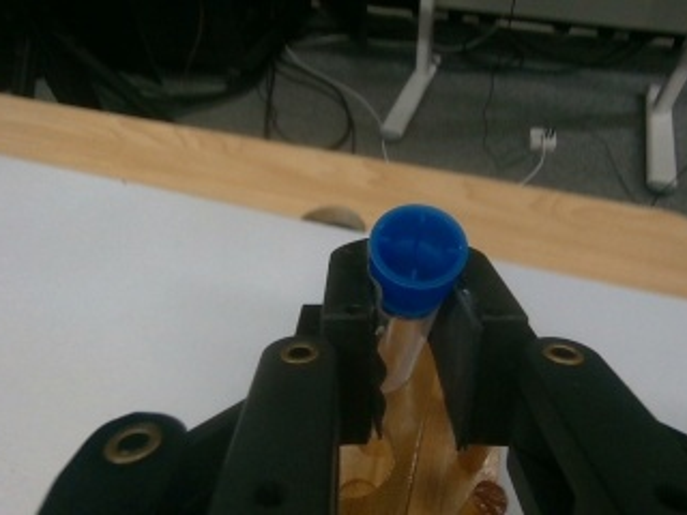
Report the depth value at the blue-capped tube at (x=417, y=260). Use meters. ~0.094 meters
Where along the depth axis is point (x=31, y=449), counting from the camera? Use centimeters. ~21.8 centimeters
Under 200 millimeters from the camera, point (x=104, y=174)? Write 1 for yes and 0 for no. 0
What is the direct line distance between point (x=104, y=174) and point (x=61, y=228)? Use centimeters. ~8.4 centimeters
